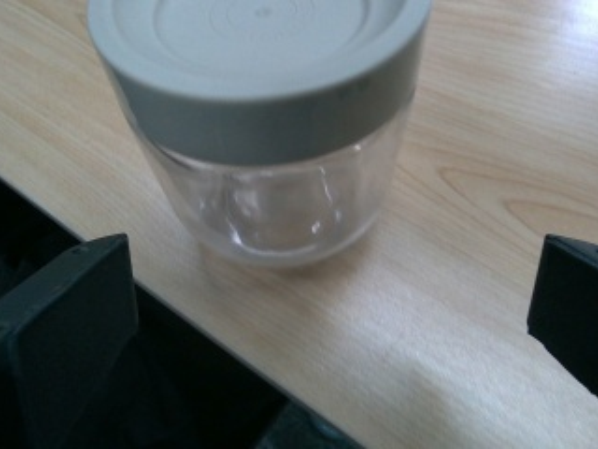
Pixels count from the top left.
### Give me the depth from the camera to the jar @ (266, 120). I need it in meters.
0.077 m.

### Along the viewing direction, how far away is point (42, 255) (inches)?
9.0 in.

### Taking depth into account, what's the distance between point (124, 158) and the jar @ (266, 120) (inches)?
5.0 in.

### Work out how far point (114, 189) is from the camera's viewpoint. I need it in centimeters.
17.2 cm.

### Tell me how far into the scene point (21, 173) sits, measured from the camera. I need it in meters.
0.179 m.

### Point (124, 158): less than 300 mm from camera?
Yep.

